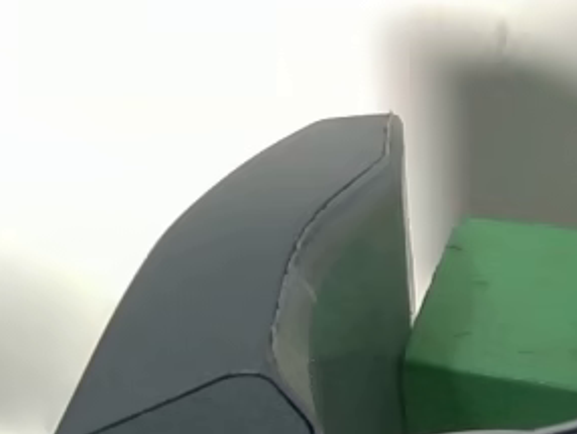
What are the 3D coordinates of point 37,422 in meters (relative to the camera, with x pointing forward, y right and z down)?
(0.344, -0.102, 0.085)

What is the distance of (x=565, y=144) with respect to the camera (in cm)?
17.4

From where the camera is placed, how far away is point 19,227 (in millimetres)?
269

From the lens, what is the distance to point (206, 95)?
207 millimetres

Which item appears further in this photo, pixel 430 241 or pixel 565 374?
pixel 430 241

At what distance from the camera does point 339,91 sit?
7.48 inches

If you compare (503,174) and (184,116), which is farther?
(184,116)

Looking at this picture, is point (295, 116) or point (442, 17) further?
point (295, 116)

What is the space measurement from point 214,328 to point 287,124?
123mm

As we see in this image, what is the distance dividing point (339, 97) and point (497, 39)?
42 millimetres

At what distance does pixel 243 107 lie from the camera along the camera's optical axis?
0.672ft

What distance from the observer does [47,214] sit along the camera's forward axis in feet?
0.854

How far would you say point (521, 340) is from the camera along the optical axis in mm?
119

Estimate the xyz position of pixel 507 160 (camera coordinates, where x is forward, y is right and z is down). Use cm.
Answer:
(18.2, 5.2, -1.3)

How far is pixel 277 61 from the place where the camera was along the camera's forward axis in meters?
0.192

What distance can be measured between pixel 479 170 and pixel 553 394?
8.4 cm

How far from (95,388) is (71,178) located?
174mm

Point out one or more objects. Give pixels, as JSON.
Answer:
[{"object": "green cube", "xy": [547, 323]}]
